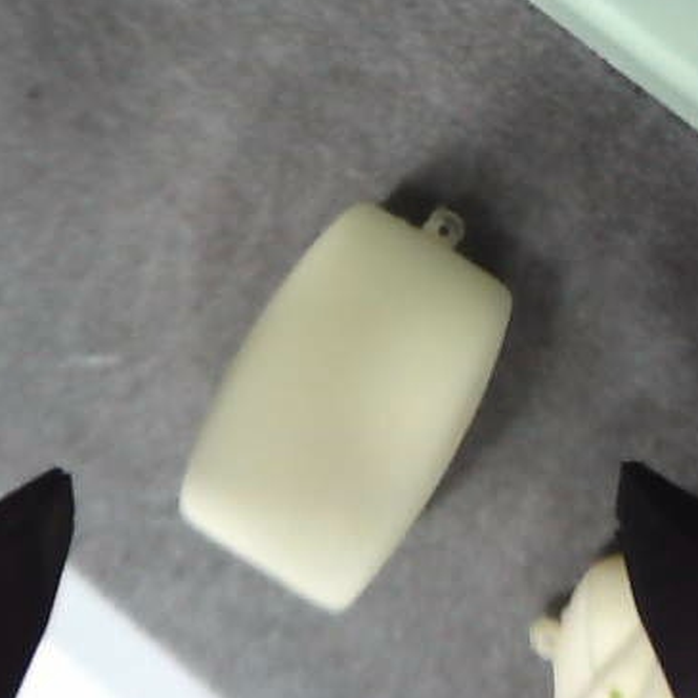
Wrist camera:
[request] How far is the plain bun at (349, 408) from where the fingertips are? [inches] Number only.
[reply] 0.5
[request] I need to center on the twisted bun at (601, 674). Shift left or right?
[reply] right
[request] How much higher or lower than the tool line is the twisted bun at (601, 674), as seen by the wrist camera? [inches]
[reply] 1.5 down
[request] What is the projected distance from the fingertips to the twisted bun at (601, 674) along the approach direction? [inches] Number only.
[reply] 0.2
